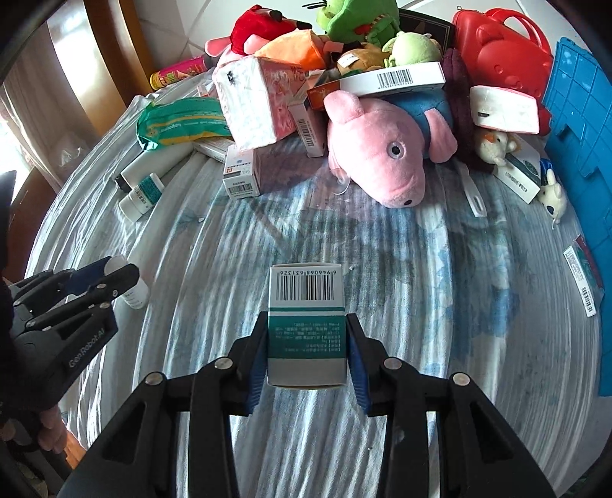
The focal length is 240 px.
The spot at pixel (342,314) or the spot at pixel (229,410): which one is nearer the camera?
the spot at pixel (229,410)
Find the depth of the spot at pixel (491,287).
16.4 cm
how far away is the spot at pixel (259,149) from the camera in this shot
26.3 cm
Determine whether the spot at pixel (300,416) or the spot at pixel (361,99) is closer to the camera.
the spot at pixel (300,416)
